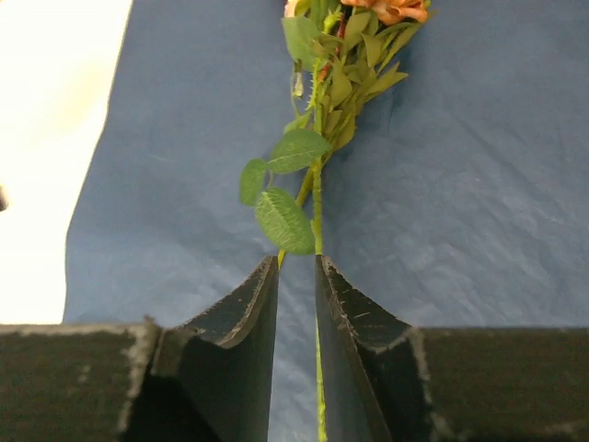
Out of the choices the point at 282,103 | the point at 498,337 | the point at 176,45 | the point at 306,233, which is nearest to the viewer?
the point at 498,337

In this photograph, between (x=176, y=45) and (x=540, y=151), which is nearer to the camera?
(x=540, y=151)

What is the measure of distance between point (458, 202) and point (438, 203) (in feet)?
0.04

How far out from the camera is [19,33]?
16.04 inches

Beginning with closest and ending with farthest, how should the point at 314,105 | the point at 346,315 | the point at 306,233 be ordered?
the point at 346,315
the point at 306,233
the point at 314,105

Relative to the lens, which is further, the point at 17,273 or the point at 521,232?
the point at 17,273

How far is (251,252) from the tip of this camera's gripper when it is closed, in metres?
0.14

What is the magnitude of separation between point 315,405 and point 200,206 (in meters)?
0.18

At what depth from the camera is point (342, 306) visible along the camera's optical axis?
91mm

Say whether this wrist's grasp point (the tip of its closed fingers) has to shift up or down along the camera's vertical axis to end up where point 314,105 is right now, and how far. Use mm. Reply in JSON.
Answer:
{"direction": "up", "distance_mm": 104}

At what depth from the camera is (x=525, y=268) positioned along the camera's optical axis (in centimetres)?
23.7

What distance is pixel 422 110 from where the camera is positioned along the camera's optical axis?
27.5 centimetres

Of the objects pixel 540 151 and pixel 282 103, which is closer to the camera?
pixel 540 151

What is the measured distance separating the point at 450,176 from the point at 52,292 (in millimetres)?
350

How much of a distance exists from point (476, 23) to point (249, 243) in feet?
0.81

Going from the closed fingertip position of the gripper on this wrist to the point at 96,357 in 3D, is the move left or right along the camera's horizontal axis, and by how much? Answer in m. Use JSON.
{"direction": "left", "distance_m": 0.017}

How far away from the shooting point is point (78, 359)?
0.03m

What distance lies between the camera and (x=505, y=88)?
264 millimetres

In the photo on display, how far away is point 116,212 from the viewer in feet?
1.05

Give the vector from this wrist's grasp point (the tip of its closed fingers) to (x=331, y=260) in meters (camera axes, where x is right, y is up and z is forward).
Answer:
(0.026, -0.010, 0.119)

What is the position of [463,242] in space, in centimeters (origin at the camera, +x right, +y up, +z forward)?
(11.5, -1.3, 25.0)

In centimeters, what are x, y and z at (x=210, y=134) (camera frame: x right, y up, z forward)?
(-7.7, 7.8, 31.5)

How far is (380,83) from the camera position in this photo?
0.27 metres

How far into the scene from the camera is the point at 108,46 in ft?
1.22

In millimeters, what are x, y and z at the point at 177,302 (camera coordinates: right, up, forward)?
(-97, -63, 287)

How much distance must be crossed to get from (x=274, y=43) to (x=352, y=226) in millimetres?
183

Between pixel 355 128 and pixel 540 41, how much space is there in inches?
5.92
